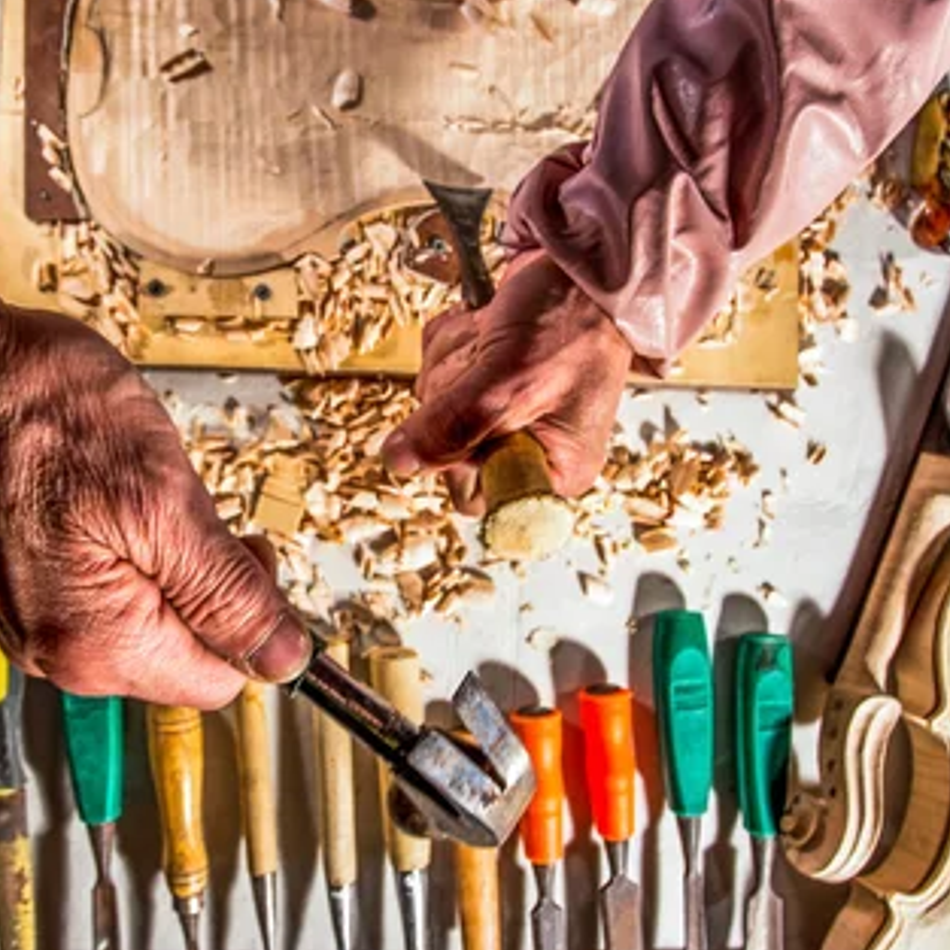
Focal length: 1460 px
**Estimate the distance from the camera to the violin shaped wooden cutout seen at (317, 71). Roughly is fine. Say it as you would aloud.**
eighty-two centimetres

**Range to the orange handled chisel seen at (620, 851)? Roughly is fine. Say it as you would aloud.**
eighty-two centimetres

